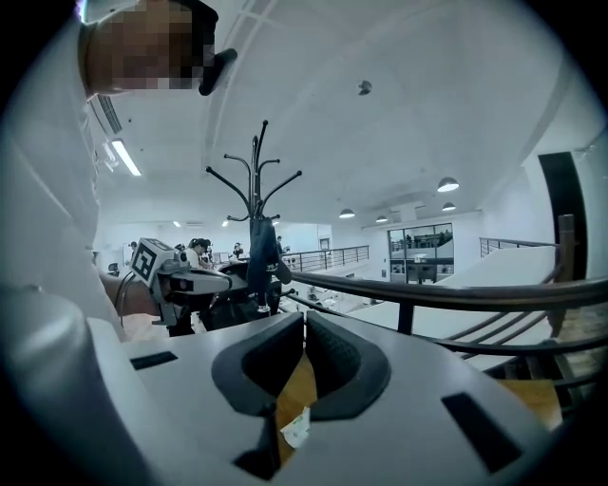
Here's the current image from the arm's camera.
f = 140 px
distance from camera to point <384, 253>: 22 feet
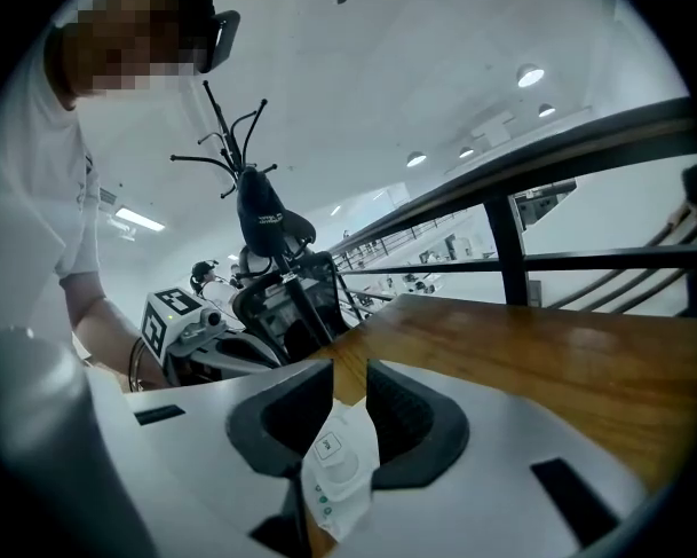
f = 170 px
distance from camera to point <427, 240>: 18 feet
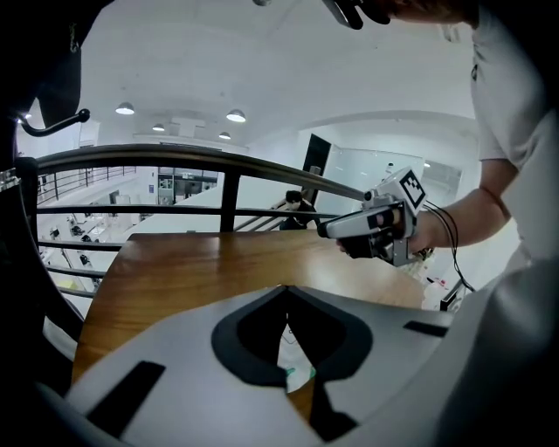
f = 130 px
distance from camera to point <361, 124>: 10 feet
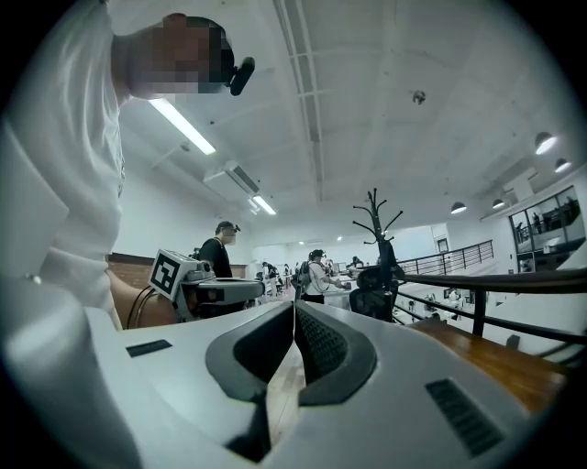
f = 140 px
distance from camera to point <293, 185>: 12 feet
